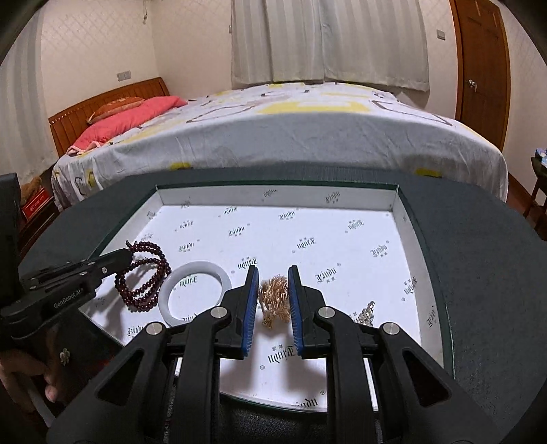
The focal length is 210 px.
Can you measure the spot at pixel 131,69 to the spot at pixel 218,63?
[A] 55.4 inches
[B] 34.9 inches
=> [B]
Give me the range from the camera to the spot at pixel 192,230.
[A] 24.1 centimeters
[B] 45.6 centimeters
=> [A]
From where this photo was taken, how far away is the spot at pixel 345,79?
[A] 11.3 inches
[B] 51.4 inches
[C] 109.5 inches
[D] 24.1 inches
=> [B]
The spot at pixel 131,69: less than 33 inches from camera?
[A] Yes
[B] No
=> [B]
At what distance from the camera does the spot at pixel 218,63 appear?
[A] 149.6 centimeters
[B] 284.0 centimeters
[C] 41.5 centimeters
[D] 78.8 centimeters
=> [A]
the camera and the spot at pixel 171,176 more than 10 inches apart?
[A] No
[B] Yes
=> [B]
